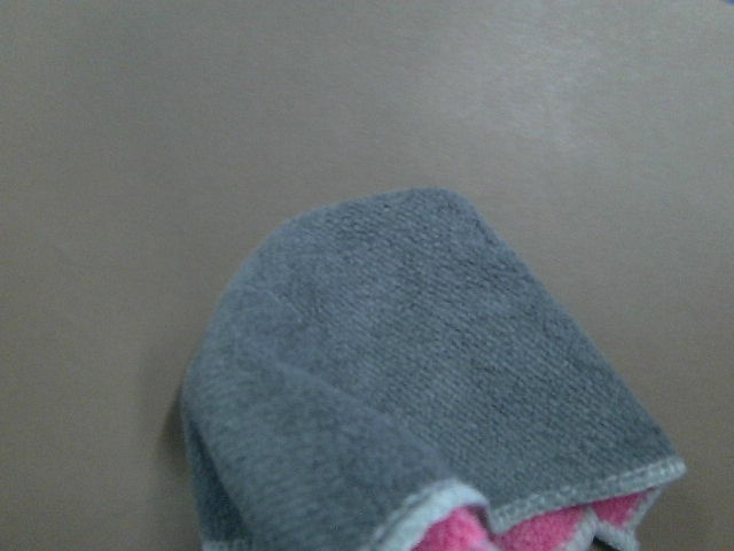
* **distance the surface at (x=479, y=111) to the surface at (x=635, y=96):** 5 cm.
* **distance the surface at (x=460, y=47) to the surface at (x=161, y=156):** 11 cm.
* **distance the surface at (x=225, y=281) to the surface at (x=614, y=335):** 13 cm.
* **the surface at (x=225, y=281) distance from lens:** 17 cm.
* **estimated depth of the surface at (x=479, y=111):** 18 cm.
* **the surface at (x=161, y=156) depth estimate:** 18 cm.
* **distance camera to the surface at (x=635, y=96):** 18 cm.
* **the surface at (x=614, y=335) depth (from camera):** 18 cm.
